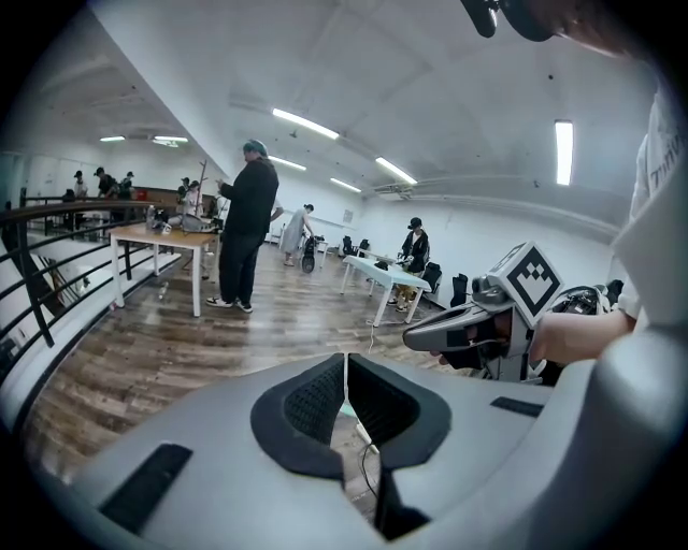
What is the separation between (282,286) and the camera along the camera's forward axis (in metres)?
2.665

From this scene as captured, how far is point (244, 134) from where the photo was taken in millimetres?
3610

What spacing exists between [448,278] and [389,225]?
2971 millimetres

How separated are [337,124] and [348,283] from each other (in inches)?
153.56

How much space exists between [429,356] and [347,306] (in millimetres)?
1418

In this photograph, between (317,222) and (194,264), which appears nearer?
(194,264)

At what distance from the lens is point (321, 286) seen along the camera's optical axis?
3235mm

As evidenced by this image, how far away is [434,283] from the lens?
3906 mm

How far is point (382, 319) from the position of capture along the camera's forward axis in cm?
251.5

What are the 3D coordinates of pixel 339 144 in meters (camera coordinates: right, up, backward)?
(-0.151, 3.455, -3.656)

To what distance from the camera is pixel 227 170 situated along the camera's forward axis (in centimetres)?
388.2

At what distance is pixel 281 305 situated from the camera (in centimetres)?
204.7

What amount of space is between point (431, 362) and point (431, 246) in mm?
3521

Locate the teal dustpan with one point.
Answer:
[347, 408]

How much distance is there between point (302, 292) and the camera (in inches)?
105.31

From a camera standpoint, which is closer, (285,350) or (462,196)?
(285,350)

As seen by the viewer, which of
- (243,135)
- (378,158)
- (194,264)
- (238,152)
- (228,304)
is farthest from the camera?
(238,152)

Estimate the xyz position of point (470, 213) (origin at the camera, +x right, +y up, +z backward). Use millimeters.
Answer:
(3181, 1546, -3388)
